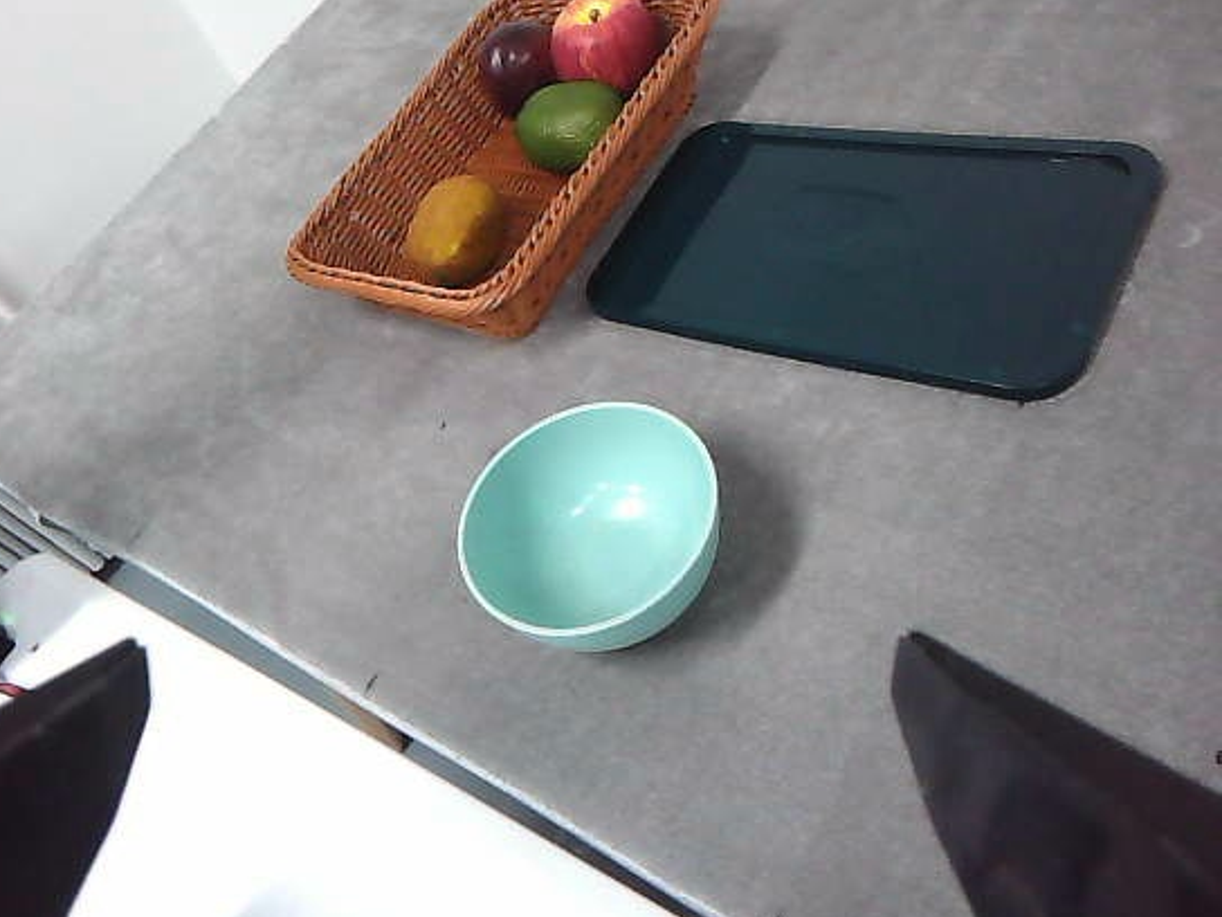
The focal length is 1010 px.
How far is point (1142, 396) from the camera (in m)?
0.432
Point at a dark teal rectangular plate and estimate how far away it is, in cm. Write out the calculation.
Pixel: (940, 259)
Opposite edges: (611, 247), (1125, 273)
Size in pixels = sqrt((1125 - 611)^2 + (273 - 247)^2) = 515 px
Real size ≈ 26.9 cm
Depth = focal length * real size / size in pixels = 1010 * 26.9 / 515 = 52.8 cm
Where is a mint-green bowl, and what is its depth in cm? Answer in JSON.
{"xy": [589, 518], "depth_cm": 50.1}
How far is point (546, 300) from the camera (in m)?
0.601
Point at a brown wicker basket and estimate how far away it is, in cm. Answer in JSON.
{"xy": [445, 133], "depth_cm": 70.9}
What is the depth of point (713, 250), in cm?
58.2
